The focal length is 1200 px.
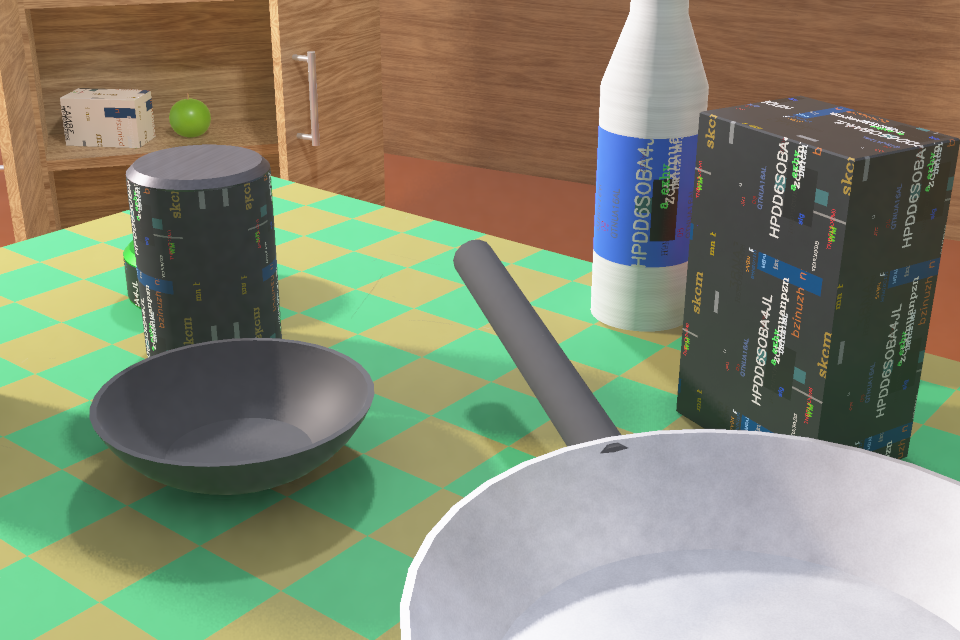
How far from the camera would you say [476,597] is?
43.4 centimetres

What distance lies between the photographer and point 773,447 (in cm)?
49.4

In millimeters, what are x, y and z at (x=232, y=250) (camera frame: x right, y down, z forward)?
(-127, -36, 616)

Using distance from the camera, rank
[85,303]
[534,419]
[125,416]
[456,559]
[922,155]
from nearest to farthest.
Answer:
[456,559]
[922,155]
[125,416]
[534,419]
[85,303]

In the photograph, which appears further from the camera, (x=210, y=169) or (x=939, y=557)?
(x=210, y=169)

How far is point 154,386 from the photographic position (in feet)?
1.911

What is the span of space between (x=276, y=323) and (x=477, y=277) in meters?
0.127

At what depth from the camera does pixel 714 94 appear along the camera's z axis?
10.121 ft

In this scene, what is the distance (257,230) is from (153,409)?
109 millimetres

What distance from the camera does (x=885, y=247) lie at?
1.657ft

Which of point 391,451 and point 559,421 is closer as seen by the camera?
point 559,421

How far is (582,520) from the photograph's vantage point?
48.0cm

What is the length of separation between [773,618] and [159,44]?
66.45 inches

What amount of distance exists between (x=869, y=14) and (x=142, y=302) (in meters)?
2.561

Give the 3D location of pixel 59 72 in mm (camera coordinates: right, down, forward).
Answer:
(-661, -389, 1891)

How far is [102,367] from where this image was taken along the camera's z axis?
654 millimetres

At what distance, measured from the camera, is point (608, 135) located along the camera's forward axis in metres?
0.670

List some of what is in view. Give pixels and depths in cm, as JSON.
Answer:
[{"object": "box", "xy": [812, 271], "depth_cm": 50.8}, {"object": "bowl", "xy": [232, 413], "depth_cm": 59.4}]
